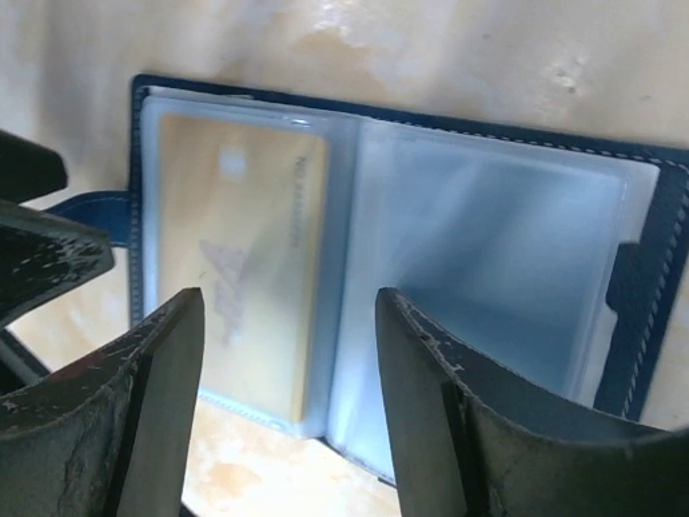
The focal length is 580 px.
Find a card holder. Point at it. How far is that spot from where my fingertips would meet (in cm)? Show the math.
Where the fingertips would meet: at (289, 300), depth ≈ 14.9 cm
Card holder: at (306, 202), depth ≈ 15.5 cm
Forward = object depth − fingertip depth = 15.5 − 14.9 = 0.6 cm
Right of the fingertips ≈ 0.4 cm
Down from the fingertips ≈ -2.5 cm
Straight-line distance = √(forward² + right² + down²) = √(0.6² + 0.4² + (-2.5)²) = 2.6 cm
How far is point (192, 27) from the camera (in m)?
0.172
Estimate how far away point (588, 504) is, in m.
0.049
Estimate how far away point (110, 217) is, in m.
0.191
